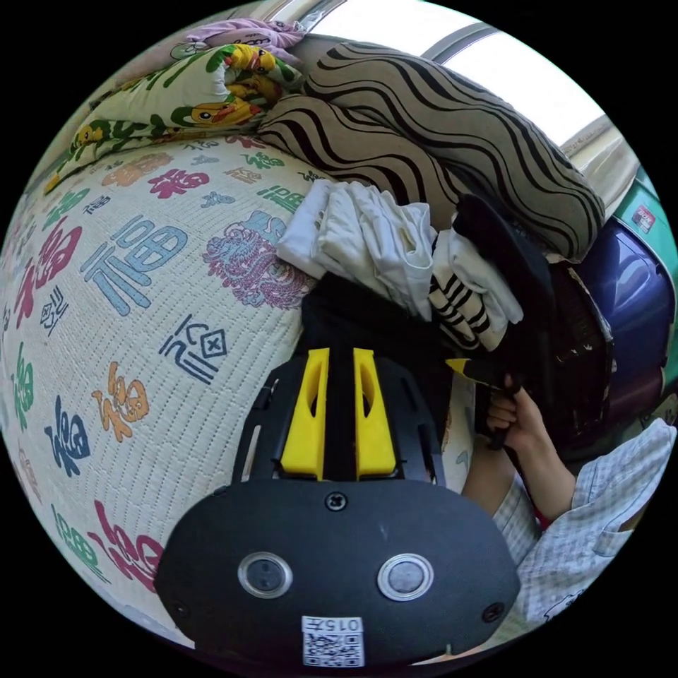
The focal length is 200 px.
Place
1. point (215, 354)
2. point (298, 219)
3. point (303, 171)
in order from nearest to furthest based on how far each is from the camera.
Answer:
point (215, 354), point (298, 219), point (303, 171)

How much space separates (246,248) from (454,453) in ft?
1.66

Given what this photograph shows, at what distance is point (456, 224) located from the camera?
27.0 centimetres

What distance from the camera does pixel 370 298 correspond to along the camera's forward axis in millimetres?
294

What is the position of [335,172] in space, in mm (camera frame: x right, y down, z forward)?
(-24, -559, 494)

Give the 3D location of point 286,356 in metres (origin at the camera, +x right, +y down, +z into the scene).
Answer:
(-0.069, 0.012, 0.237)

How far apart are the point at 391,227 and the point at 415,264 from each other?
7.7 centimetres

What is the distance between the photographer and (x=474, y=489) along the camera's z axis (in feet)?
0.97

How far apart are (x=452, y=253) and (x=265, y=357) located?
0.31 meters

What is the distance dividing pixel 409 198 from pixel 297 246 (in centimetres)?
47.4

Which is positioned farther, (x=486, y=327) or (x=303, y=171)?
(x=303, y=171)

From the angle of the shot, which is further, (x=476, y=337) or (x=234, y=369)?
(x=476, y=337)

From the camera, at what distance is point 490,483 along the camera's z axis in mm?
285

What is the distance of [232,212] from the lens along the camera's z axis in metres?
0.28

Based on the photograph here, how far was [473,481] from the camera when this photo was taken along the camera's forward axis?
12.03 inches

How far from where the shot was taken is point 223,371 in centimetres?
19.5

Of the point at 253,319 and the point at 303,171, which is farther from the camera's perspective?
the point at 303,171

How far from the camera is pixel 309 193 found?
1.141ft

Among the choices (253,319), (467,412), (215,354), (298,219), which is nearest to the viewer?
(215,354)

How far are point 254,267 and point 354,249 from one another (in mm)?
144

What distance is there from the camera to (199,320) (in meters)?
0.20

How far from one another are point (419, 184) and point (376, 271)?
1.549ft

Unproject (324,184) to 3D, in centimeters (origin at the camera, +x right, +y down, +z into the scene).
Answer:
(-4.3, -38.2, 37.7)
